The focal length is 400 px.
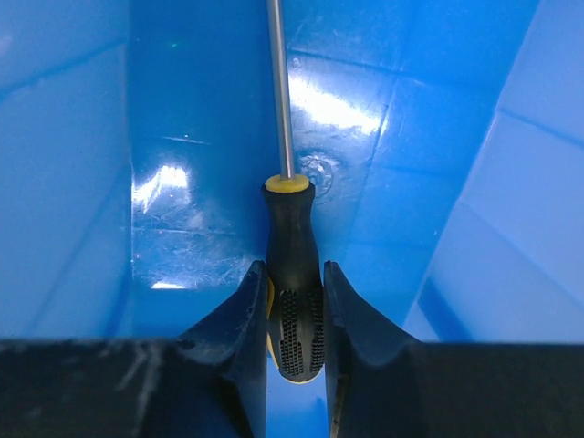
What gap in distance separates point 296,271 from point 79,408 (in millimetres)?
109

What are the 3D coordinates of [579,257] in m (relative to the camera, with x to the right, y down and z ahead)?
(0.086, 0.012, 0.114)

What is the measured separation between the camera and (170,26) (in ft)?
0.395

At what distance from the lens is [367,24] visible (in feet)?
0.421

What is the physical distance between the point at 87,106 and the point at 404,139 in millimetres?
108

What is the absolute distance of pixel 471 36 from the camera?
0.135m

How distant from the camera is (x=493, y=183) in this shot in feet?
0.487

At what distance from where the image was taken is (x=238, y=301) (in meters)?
0.102

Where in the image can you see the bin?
[25,182]

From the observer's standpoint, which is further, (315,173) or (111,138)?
(315,173)

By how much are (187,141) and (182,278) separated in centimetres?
5.9

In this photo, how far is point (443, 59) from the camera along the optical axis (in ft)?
0.452

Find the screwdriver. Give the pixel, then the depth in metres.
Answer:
(291, 228), 0.137 metres

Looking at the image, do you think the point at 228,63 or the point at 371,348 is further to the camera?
the point at 228,63

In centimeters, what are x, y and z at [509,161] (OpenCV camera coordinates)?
(8.0, -2.1, 14.2)

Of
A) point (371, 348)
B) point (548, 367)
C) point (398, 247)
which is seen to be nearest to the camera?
point (548, 367)

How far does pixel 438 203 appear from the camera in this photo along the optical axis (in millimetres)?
167

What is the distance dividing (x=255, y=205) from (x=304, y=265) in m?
0.032

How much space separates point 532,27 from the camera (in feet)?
0.445
